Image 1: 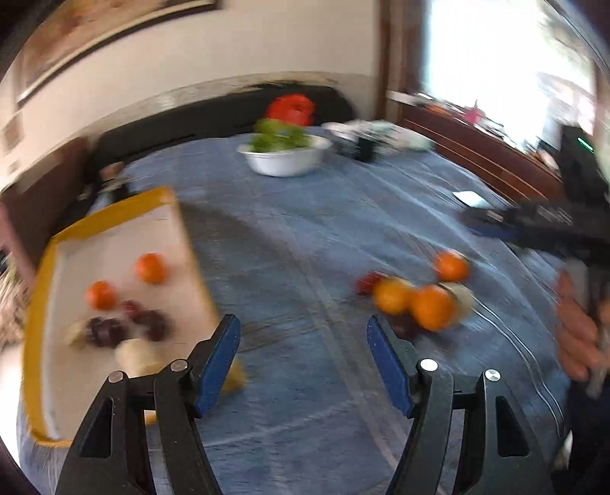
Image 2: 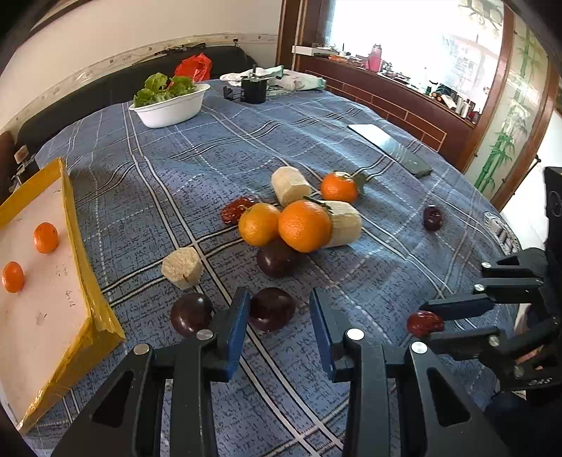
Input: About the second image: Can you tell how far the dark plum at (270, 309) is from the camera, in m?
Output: 0.118 meters
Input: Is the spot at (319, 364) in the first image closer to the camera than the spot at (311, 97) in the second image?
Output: yes
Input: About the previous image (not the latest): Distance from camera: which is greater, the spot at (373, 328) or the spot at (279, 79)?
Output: the spot at (279, 79)
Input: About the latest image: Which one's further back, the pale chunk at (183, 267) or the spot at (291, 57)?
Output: the spot at (291, 57)
